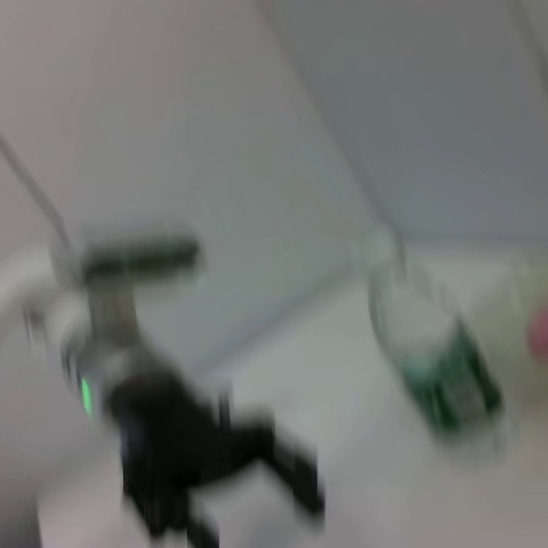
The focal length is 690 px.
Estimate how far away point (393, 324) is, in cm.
46.3
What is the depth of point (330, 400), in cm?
61.8
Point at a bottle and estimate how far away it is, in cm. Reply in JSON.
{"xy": [427, 345], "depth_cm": 45.9}
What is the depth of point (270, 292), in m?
0.95
